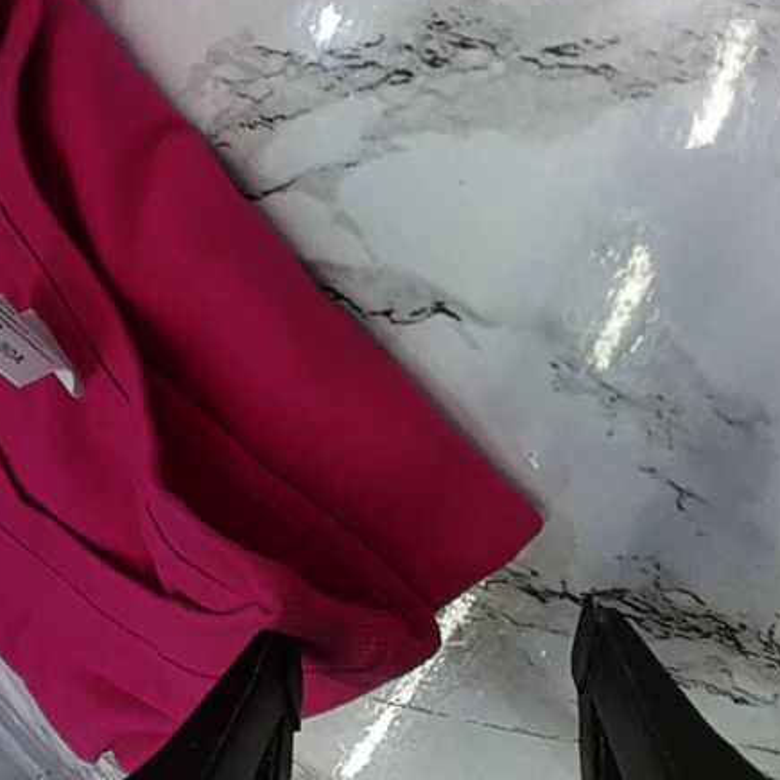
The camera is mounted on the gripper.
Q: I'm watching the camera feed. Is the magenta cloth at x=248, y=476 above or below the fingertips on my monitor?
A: above
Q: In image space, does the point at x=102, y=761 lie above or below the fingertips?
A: below
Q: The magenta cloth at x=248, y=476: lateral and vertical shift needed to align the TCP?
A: left: 3 cm / up: 2 cm
